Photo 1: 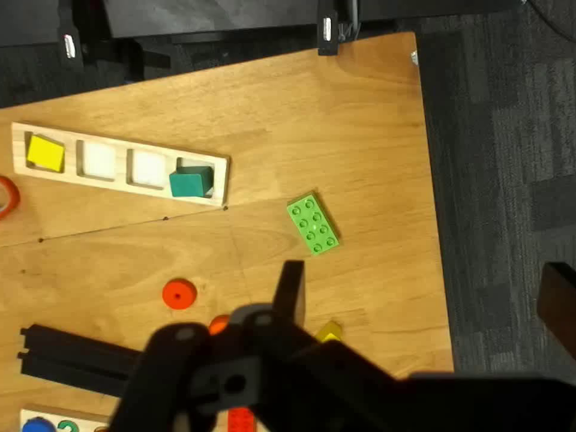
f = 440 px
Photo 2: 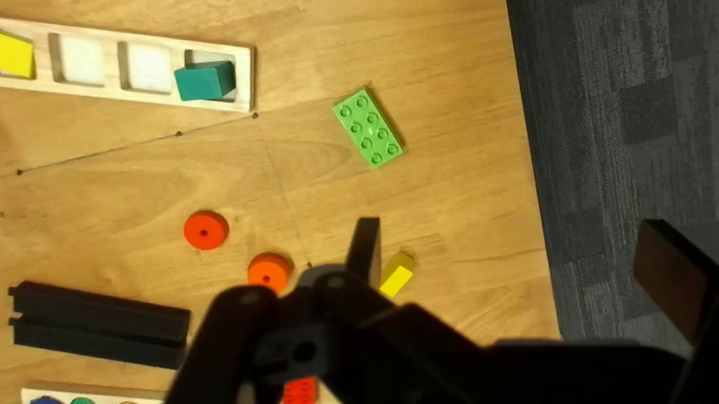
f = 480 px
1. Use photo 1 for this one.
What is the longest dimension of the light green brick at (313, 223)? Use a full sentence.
Judging from the image, the light green brick at (313, 223) is about 6.8 cm long.
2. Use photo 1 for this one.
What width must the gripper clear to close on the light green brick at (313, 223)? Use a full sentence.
A grasp on the light green brick at (313, 223) requires a jaw opening of about 3.6 cm.
